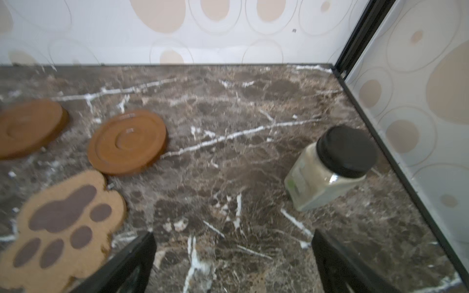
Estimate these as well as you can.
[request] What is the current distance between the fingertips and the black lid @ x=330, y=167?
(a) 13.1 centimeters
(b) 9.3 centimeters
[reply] b
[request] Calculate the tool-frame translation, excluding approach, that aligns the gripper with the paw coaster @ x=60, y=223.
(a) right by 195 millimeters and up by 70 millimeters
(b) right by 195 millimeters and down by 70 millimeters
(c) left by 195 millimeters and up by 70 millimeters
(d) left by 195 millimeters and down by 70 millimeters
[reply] d
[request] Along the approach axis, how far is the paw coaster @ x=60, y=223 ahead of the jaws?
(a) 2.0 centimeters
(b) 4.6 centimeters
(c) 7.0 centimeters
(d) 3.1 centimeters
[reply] c
